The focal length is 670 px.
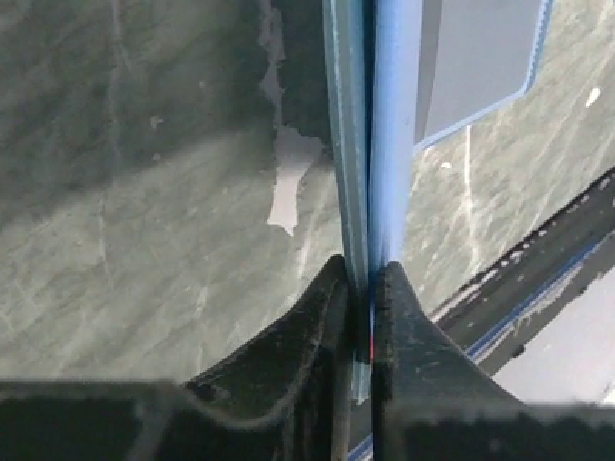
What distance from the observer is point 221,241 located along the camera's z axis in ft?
0.61

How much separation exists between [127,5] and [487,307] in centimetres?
27.1

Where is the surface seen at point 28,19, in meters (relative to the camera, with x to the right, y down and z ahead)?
(-0.048, -0.037, 0.119)

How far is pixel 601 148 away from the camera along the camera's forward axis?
0.34 meters

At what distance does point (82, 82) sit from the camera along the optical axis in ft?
0.43

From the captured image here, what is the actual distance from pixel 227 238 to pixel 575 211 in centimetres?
24.9

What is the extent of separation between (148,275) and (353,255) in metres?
0.07

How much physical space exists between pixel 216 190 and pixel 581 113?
0.20 m

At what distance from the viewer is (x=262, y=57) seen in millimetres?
157

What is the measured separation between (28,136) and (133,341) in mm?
71

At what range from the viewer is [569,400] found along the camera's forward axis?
2.249 ft

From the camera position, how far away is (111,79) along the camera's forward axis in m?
0.14

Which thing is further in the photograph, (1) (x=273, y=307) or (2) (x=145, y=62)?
(1) (x=273, y=307)

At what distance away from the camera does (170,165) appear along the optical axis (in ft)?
0.52

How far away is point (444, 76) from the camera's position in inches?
7.66

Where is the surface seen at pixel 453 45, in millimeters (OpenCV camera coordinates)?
(43, -54, 187)

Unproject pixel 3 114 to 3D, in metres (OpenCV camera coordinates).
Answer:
(-0.054, -0.021, 0.127)

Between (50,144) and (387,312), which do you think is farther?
(50,144)

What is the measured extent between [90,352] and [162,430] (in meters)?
0.15

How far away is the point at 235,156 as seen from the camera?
0.558 feet

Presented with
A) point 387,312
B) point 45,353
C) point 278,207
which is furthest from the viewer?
point 278,207

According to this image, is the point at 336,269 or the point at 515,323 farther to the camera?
the point at 515,323

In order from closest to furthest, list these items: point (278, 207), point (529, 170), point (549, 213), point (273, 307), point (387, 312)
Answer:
point (387, 312) → point (278, 207) → point (273, 307) → point (529, 170) → point (549, 213)
